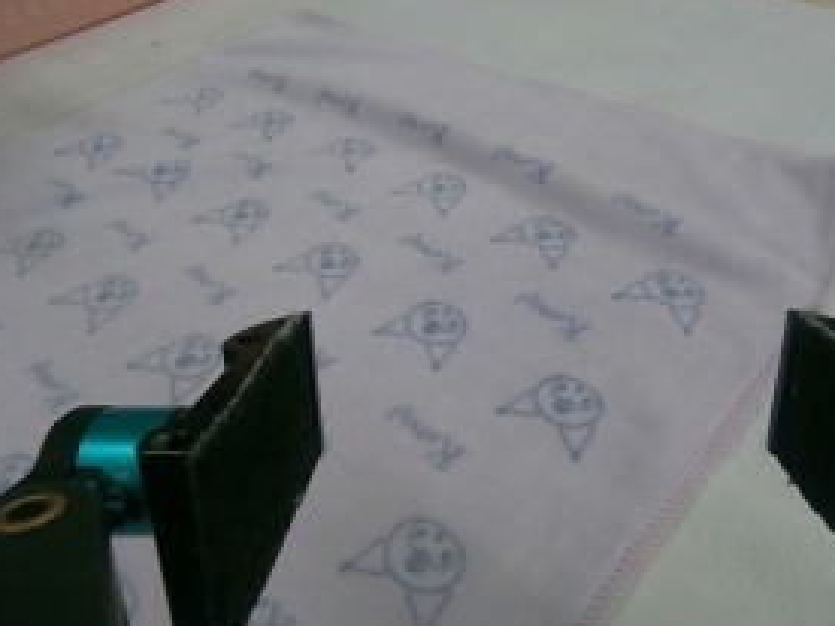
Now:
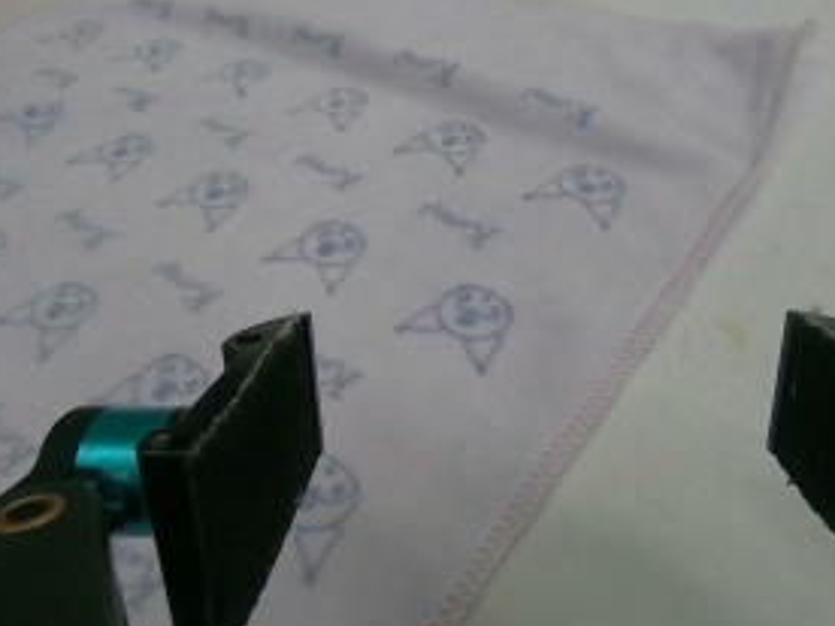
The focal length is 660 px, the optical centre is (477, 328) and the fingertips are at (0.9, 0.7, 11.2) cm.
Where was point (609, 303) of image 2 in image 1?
[692, 405]
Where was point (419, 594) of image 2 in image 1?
out of view
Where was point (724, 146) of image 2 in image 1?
[797, 265]
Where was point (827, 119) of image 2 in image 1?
out of view
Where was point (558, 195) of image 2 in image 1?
[643, 297]
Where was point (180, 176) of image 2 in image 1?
[295, 244]
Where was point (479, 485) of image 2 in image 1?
[575, 564]
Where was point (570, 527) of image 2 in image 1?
[658, 613]
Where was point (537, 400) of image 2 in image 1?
[626, 490]
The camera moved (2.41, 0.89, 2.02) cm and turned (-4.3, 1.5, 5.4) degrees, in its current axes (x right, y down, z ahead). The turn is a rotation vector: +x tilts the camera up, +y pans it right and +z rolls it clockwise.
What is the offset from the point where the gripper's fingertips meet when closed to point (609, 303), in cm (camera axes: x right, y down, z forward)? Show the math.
Match in image 1: (692, 405)
Lens distortion: small
Without the rotation = (692, 405) rotated by (4.3, -1.5, -5.4) degrees = (676, 335)
Shift in x = 676 − 609 = 67 px
Pixels from centre = 676 − 477 = 199 px
Depth = (focal length × move right − pixels from centre × move ahead) / shift = (660 × 2.41 − 199 × 2.02) / 67 = (1590.6 − 401.98) / 67 = 1188.62 / 67 = 17.7 cm
Right of the camera = (x − centre x) × depth / focal length = (609 − 477) × 17.7 / 660 = 3.5 cm
Down from the camera = (y − centre y) × depth / focal length = (303 − 328) × 17.7 / 660 = -0.7 cm
Offset = (right, down, depth) − fingertips = (3.5, -0.7, 17.7) − (0.9, 0.7, 11.2) = (2.6, -1.4, 6.5) cm
If I closed now, would that point be between the fingertips? no
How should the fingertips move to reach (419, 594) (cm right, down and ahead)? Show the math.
Match in image 1: out of view, so can't triangulate
Depth ≈ 13.2 cm
Right of the camera = (x − centre x) × depth / focal length = (419 − 477) × 13.2 / 660 = -1.2 cm
Down from the camera = (y − centre y) × depth / focal length = (594 − 328) × 13.2 / 660 = 5.3 cm
Offset = (right, down, depth) − fingertips = (-1.2, 5.3, 13.2) − (0.9, 0.7, 11.2) = (-2.1, 4.6, 2.0) cm
If I closed now, would that point be between the fingertips? no
